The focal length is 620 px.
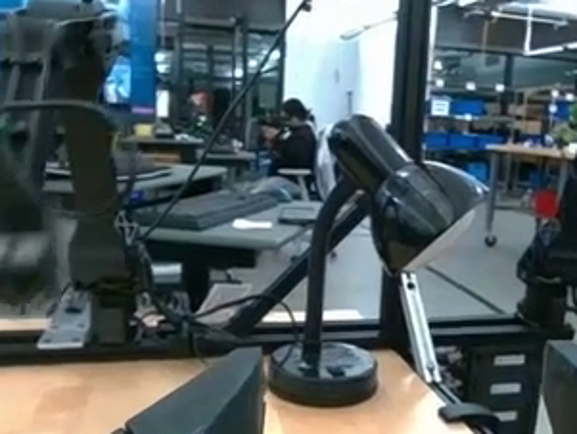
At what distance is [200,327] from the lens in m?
0.767

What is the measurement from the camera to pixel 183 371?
28.57 inches

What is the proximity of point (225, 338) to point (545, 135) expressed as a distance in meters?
5.247

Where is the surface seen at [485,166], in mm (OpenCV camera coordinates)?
(1768, -452, 5451)

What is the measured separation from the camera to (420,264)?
0.582 meters

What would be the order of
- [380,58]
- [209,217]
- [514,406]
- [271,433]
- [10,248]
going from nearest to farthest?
[10,248]
[271,433]
[514,406]
[209,217]
[380,58]

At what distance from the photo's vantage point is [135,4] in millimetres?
1706

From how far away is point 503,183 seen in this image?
5492 mm

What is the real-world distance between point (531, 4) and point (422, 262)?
5.512 m

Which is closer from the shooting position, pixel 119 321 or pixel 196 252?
pixel 119 321

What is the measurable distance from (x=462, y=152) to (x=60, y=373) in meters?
5.094

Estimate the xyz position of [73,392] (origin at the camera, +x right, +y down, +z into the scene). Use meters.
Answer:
(-0.224, 0.185, 0.662)

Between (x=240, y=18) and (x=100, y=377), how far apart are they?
5159 mm

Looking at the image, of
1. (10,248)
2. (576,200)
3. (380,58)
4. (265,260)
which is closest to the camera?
(10,248)

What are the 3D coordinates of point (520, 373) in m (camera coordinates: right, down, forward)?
(0.326, 0.219, 0.834)

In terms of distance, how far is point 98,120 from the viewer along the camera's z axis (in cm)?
63.3

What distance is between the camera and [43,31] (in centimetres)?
52.5

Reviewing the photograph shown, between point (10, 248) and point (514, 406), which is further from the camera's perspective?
point (514, 406)

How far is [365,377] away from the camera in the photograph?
661 millimetres

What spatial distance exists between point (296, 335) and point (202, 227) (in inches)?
20.06

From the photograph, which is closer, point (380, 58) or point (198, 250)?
point (198, 250)

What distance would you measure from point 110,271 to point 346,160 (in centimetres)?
30.5

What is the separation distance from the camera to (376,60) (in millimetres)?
5091
